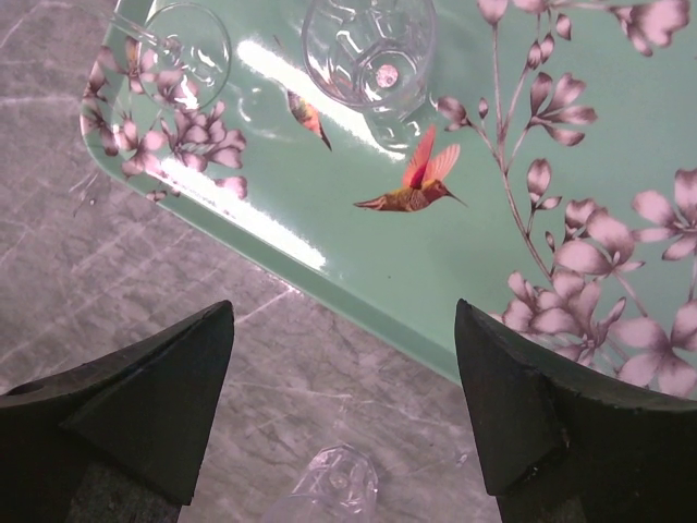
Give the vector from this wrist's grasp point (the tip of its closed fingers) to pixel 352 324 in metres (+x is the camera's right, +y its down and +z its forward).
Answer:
(0.002, 0.025, 0.139)

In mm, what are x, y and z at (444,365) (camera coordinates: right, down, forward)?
(55, 66, 266)

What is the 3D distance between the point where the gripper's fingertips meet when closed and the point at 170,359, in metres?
0.063

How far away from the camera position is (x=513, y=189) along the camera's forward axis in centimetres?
25.3

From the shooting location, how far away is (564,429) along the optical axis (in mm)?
69

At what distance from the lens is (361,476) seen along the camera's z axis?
296 mm

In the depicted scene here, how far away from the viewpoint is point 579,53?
9.42 inches

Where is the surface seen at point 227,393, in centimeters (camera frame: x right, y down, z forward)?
(-9.6, 9.9, 31.5)

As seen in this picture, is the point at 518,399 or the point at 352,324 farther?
the point at 352,324

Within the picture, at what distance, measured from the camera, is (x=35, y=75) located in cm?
33.2

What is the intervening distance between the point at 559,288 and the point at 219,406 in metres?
0.249

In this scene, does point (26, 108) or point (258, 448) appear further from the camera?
point (26, 108)

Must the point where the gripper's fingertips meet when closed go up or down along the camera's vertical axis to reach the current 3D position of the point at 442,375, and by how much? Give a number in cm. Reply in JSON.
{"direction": "down", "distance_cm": 5.1}

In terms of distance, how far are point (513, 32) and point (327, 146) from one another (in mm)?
128

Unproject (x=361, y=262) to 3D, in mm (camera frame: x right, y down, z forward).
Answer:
(3, 2, 279)

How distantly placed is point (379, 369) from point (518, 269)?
0.363ft

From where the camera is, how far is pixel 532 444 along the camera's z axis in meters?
0.082

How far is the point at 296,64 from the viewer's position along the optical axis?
0.278 metres

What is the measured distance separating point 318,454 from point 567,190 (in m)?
0.239

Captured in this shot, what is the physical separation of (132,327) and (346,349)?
6.77 inches

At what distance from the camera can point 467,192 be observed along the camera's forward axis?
0.259 metres

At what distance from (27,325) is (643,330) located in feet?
1.488

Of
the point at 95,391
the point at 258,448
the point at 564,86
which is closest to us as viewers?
the point at 95,391

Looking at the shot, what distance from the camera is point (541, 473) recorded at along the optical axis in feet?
0.259

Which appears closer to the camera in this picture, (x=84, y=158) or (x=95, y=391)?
(x=95, y=391)

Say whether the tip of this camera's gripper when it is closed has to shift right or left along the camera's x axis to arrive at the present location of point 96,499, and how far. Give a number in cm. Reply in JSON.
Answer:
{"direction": "left", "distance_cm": 4.1}

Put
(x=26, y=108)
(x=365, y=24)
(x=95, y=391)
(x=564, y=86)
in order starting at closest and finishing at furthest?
1. (x=95, y=391)
2. (x=564, y=86)
3. (x=365, y=24)
4. (x=26, y=108)
